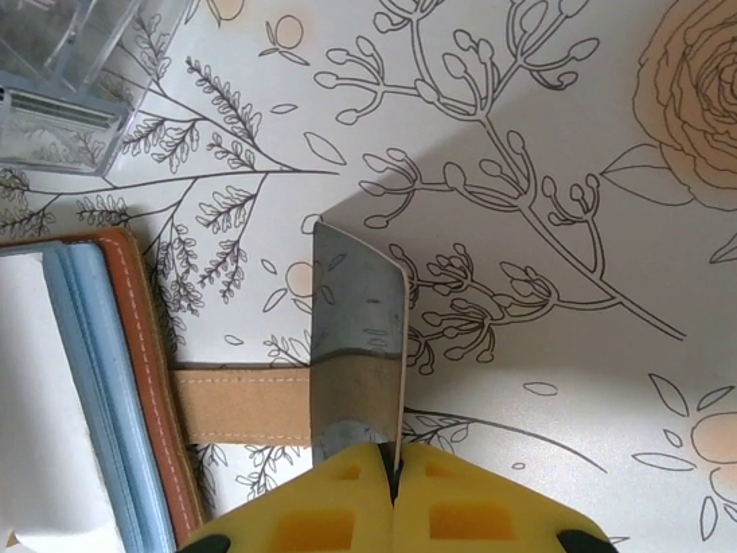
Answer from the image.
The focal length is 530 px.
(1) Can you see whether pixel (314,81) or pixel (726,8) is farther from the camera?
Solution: Pixel (314,81)
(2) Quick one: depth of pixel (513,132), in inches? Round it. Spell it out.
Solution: Four inches
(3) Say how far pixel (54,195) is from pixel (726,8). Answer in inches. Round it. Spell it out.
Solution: Six inches
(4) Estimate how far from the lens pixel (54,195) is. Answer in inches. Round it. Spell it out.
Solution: Six inches
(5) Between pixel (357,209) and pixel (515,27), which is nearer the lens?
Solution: Pixel (515,27)
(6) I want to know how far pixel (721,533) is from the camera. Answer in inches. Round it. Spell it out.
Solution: Four inches
